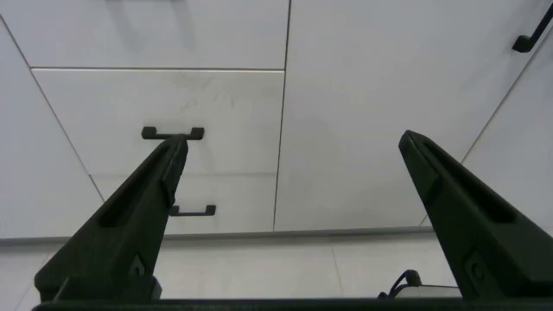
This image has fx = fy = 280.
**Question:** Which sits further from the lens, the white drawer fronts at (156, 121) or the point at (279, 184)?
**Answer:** My answer is the point at (279, 184).

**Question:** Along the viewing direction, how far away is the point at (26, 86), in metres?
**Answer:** It's about 0.43 m away.

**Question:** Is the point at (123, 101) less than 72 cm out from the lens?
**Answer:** Yes

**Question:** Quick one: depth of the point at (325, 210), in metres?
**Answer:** Looks like 0.65 m.

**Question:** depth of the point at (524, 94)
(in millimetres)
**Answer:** It's 490 mm away.

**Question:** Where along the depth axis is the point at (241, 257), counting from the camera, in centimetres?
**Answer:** Depth: 75 cm.

